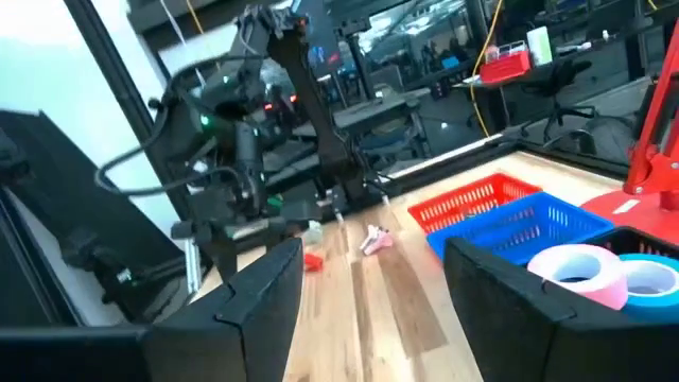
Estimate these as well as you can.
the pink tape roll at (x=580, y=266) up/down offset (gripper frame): 9 centimeters down
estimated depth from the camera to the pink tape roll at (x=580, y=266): 26 centimeters
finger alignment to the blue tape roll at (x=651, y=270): 22 centimeters to the right; 9 centimeters down
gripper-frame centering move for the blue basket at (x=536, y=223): 22 centimeters to the right; 13 centimeters down
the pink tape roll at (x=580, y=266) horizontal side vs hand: Right
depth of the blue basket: 42 centimeters
